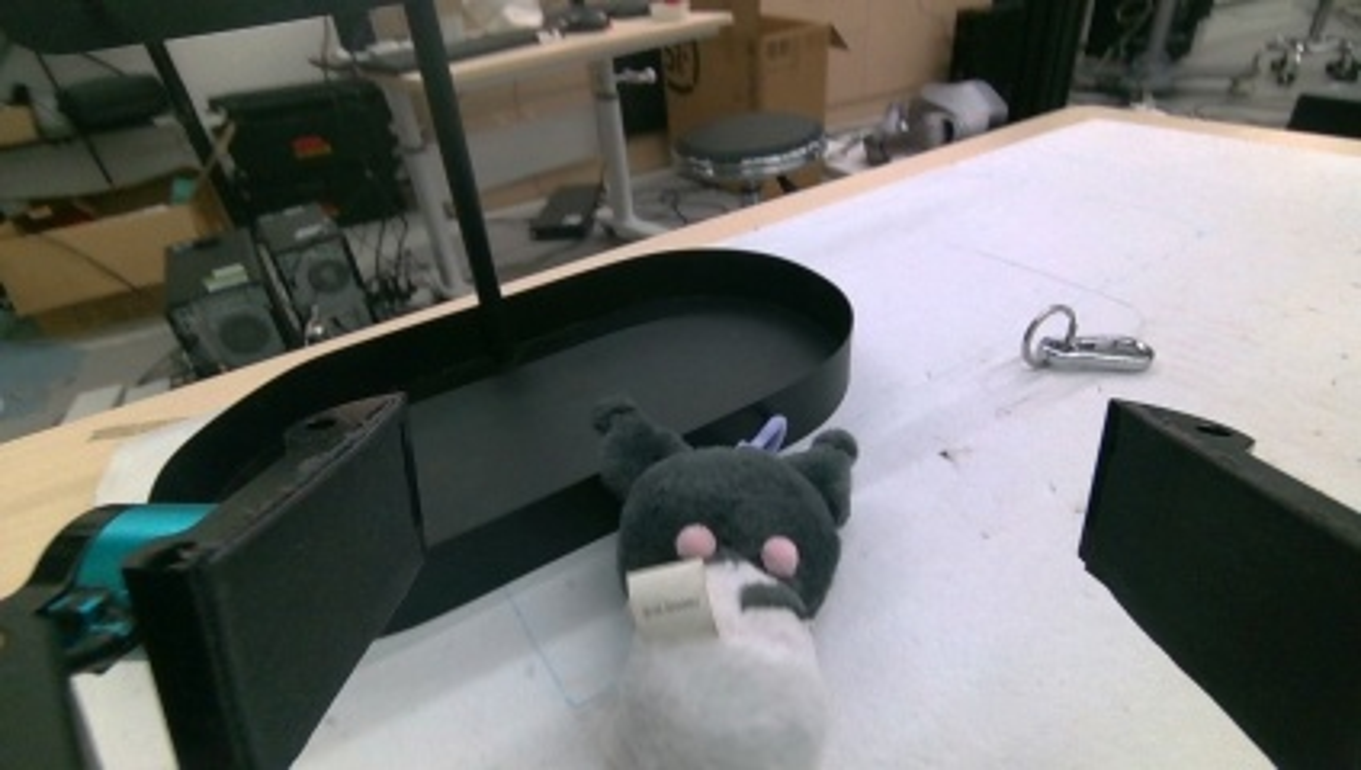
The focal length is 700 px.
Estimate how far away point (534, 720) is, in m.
0.197
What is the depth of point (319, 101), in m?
2.353
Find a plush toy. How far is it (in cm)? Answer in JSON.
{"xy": [733, 505], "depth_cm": 18.9}
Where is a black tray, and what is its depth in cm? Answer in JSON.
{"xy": [707, 332], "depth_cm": 37.2}
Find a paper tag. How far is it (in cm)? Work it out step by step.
Pixel: (669, 588)
Edges: (663, 564), (677, 640)
Size in pixels = sqrt((677 - 663)^2 + (640 - 564)^2) = 77 px
Actual size ≈ 1.6 cm
Distance = focal length * actual size / size in pixels = 700 * 1.6 / 77 = 14.5 cm
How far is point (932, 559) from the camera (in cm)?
23.4
